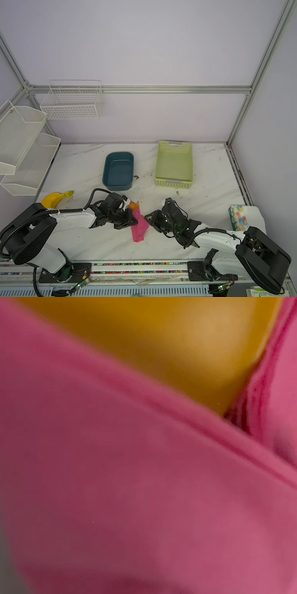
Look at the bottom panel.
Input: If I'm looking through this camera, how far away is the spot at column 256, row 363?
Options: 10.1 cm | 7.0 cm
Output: 7.0 cm
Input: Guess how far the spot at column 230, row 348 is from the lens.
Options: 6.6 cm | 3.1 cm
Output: 6.6 cm
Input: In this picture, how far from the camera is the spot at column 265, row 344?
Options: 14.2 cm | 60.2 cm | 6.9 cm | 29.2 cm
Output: 6.9 cm
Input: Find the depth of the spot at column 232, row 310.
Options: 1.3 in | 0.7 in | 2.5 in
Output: 2.5 in
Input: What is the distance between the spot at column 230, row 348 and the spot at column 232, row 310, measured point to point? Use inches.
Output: 0.2 in
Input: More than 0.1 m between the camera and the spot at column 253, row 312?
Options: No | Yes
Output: No
